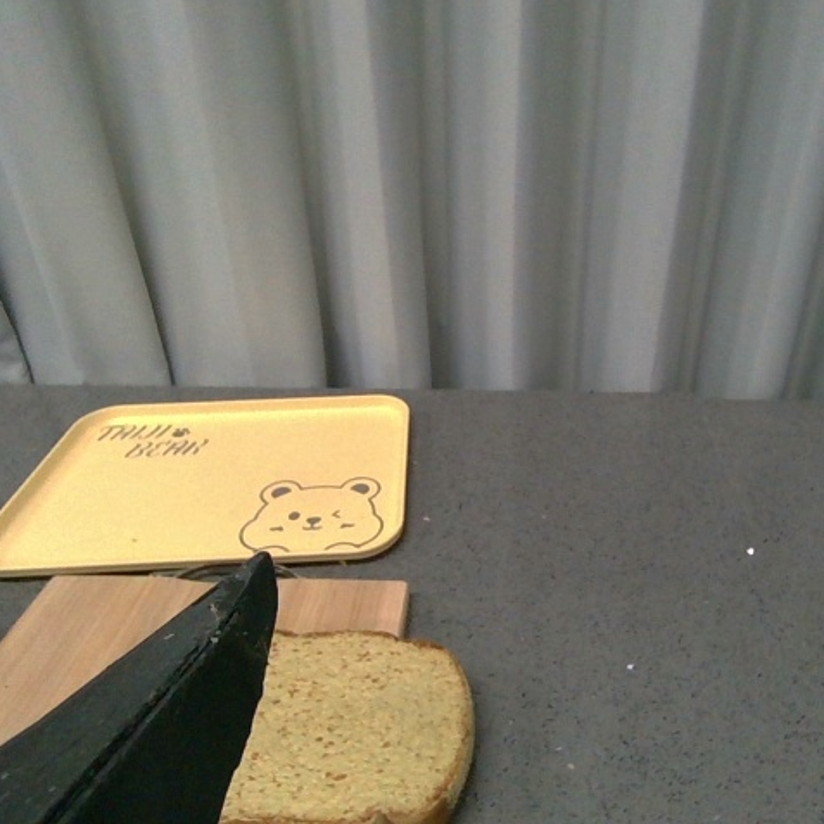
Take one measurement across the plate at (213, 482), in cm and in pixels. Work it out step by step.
Real span ≈ 31.0 cm
Opposite edges: (16, 493), (405, 475)
Span in the image = sqrt((405 - 16)^2 + (493 - 475)^2) = 389 px
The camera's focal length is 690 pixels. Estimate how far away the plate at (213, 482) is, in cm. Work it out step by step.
Distance = focal length * real span / span in the image = 690 * 31.0 / 389 = 55.0 cm
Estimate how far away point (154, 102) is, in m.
0.58
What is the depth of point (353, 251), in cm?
65.9
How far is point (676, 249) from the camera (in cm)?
64.6
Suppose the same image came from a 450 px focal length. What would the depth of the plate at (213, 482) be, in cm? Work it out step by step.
Distance = focal length * real span / span in the image = 450 * 31.0 / 389 = 35.9 cm
